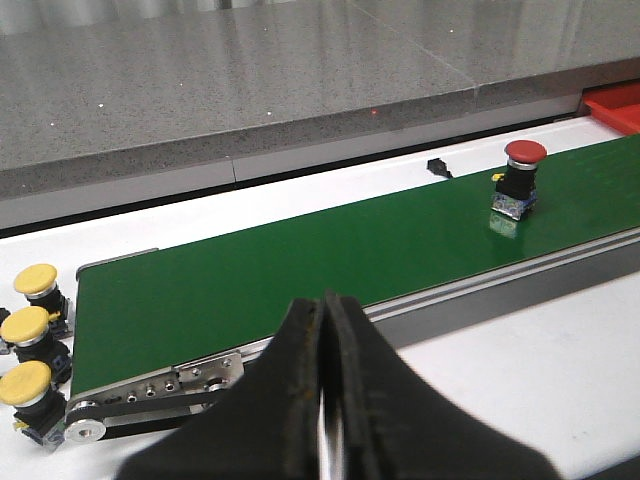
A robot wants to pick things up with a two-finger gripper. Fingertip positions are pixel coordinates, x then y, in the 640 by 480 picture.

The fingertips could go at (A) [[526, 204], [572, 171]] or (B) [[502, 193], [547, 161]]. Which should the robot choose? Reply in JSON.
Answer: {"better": "B", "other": "slips"}

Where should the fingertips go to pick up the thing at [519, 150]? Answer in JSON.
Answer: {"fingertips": [[489, 169], [552, 180]]}

